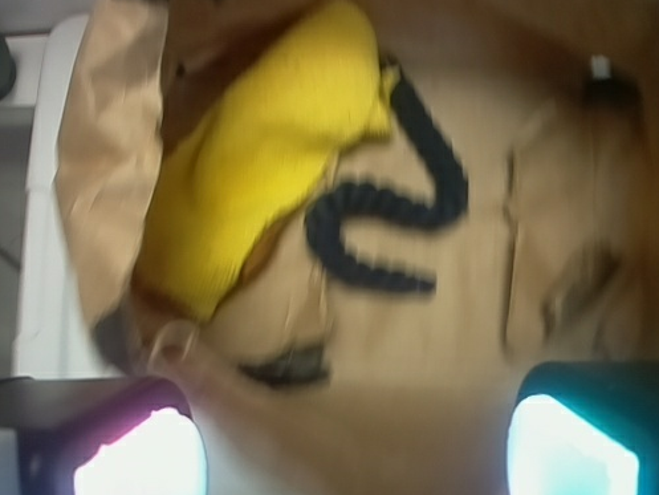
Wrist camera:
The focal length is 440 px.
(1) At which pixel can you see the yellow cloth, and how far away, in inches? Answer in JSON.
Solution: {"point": [267, 140], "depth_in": 9.0}
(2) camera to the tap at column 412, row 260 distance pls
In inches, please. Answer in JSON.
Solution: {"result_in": null}
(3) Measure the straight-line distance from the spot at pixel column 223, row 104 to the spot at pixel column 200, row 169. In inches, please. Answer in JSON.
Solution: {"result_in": 1.4}
